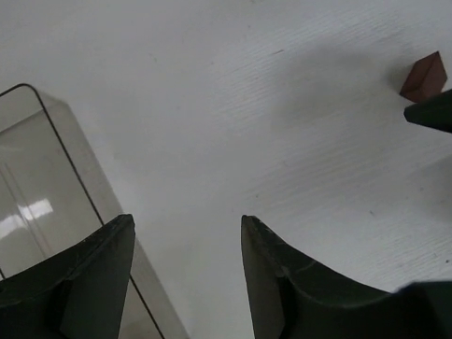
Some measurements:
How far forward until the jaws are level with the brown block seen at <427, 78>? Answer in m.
About 0.139 m
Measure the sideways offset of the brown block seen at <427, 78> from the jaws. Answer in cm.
Right: 17.0 cm
